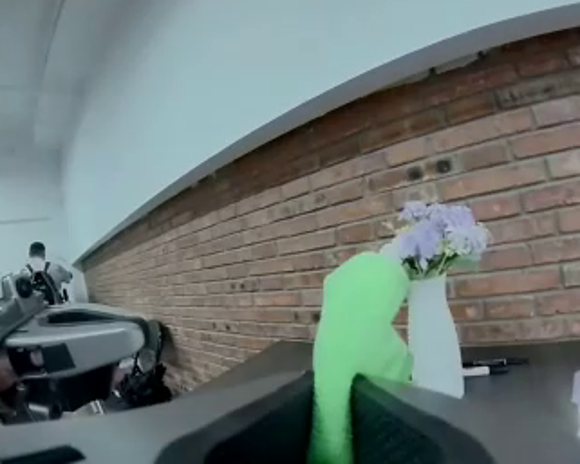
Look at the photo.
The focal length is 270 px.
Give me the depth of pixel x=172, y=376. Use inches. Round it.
67 inches

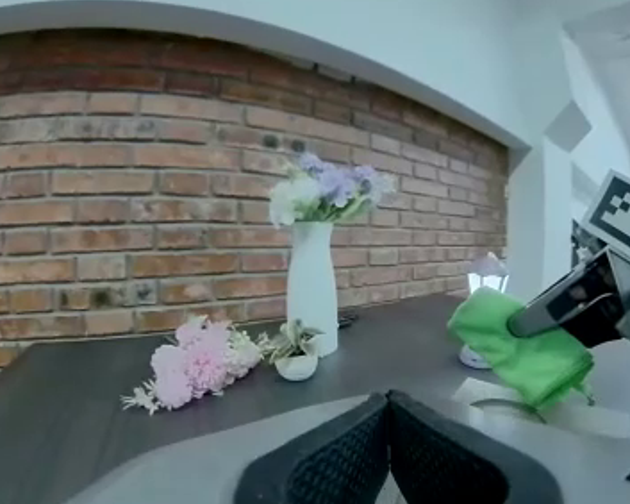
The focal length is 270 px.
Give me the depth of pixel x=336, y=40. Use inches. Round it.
22 inches

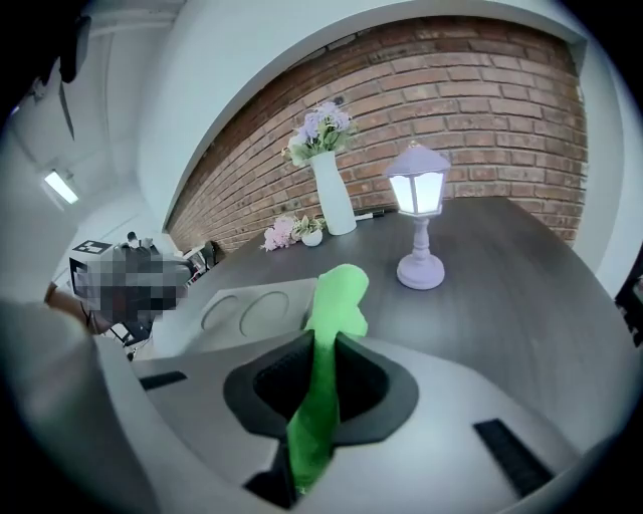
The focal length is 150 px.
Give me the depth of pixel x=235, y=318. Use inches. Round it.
8 inches

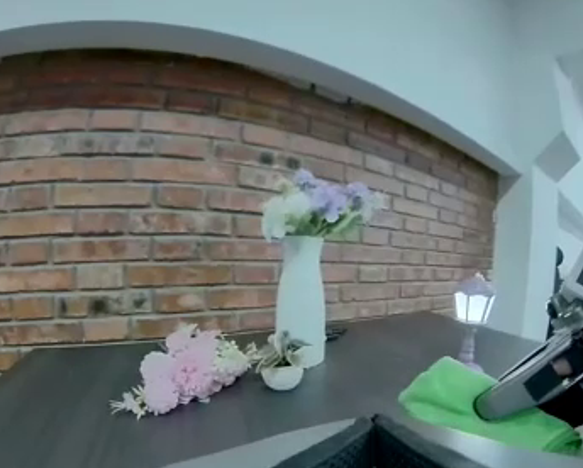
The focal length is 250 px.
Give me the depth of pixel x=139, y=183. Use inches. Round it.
23 inches

